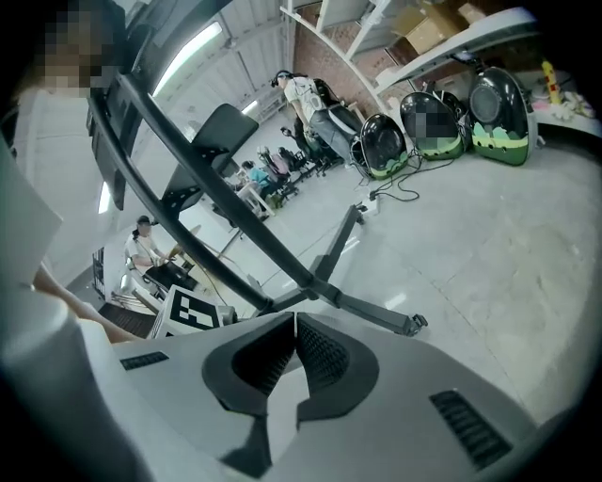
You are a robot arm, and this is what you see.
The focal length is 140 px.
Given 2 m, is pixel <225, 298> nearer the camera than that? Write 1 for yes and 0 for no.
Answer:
1
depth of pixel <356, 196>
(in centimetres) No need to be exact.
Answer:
About 98 cm from the camera.
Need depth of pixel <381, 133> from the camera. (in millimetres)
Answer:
That's 638 mm.
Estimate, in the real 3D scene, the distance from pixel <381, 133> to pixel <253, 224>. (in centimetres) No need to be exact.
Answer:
approx 89 cm
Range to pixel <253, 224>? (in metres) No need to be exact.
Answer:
Maybe 0.32 m.
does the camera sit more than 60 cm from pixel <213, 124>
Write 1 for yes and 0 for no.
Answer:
0
